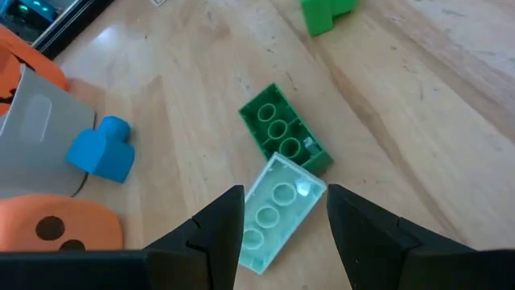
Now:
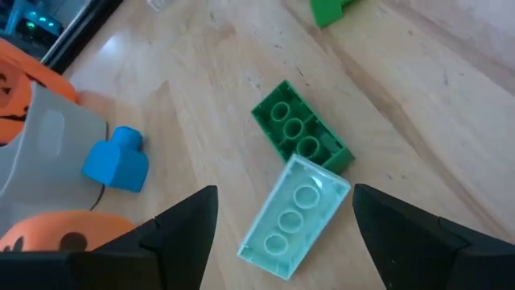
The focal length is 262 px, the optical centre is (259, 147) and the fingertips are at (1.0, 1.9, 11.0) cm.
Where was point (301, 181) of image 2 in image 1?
[280, 179]
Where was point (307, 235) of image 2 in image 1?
[282, 231]
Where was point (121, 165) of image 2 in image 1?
[106, 155]
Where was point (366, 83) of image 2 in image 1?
[349, 92]
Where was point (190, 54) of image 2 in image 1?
[184, 51]
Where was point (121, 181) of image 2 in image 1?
[105, 171]
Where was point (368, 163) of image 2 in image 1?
[345, 167]
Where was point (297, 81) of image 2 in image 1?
[285, 85]
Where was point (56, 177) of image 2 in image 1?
[38, 162]
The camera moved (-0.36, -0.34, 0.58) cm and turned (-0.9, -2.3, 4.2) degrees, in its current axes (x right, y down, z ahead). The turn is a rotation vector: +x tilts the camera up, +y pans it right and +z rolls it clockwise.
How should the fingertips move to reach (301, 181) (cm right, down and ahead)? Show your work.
Match in image 1: (280, 179)
Lens distortion: small
Without the rotation = (280, 179) rotated by (0.9, 2.3, -4.2) degrees = (293, 173)
Disparity in x = 293 − 301 = -8 px, too small to triangulate
Depth by eye ≈ 13.0 cm
Right of the camera = (x − centre x) × depth / focal length = (301 − 259) × 13.0 / 262 = 2.1 cm
Down from the camera = (y − centre y) × depth / focal length = (181 − 147) × 13.0 / 262 = 1.7 cm
Offset = (right, down, depth) − fingertips = (2.1, 1.7, 13.0) − (1.0, 1.9, 11.0) = (1.1, -0.2, 2.0) cm
Is that point where the fingertips would close? no
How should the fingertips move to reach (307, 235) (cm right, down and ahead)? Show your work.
Match in image 1: (282, 231)
Lens distortion: small
Without the rotation = (282, 231) rotated by (0.9, 2.3, -4.2) degrees = (298, 225)
Disparity in y = 225 − 235 = -10 px
Pixels from centre = 225 − 147 = 78 px
Depth = (focal length × move down − pixels from centre × move ahead) / disparity = (262 × (-0.34) − 78 × 0.58) / (-10) = (-89.08 − 45.24) / (-10) = -134.32 / (-10) = 13.4 cm
Right of the camera = (x − centre x) × depth / focal length = (307 − 259) × 13.4 / 262 = 2.5 cm
Down from the camera = (y − centre y) × depth / focal length = (235 − 147) × 13.4 / 262 = 4.5 cm
Offset = (right, down, depth) − fingertips = (2.5, 4.5, 13.4) − (1.0, 1.9, 11.0) = (1.5, 2.6, 2.4) cm
Is that point where the fingertips would close? no
